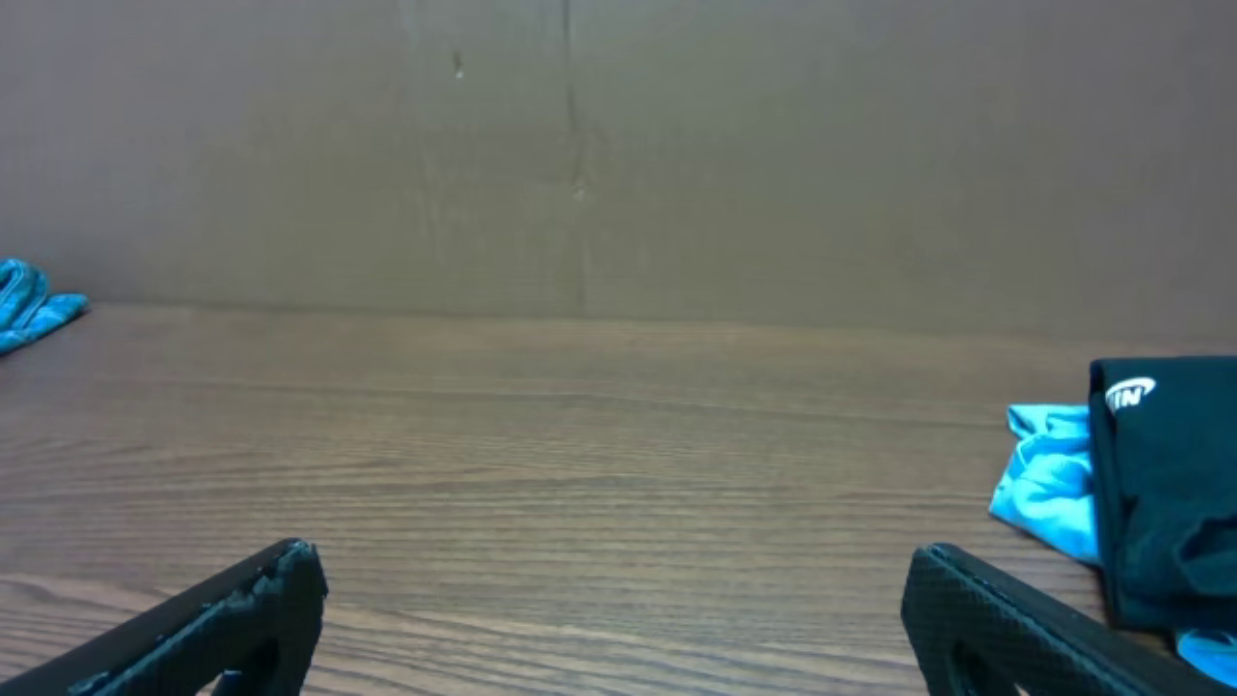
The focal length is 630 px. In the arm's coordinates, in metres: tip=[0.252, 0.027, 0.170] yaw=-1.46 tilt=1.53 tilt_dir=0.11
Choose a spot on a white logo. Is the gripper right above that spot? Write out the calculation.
White logo: pixel (1127, 393)
Going straight down, the gripper lands: below the image
Gap right in the image ≈ 0.290 m
Gap up in the image ≈ 0.234 m
Image right, in the arm's axes = (cos(yaw), sin(yaw)) = (cos(-1.46), sin(-1.46)) = (0.111, -0.994)
Image up, in the arm's axes = (-sin(yaw), cos(yaw)) = (0.994, 0.111)
Move = gap right × image right + gap up × image up = 0.290 × (0.111, -0.994) + 0.234 × (0.994, 0.111) = (0.265, -0.262) m
Target = tip + move = (0.252, 0.027) + (0.265, -0.262) = (0.517, -0.235) m
Distance to move = √(0.265² + (-0.262)²) = 0.373 m
Lined up (within 0.02 m)? 0.373 ≥ 0.02, so no
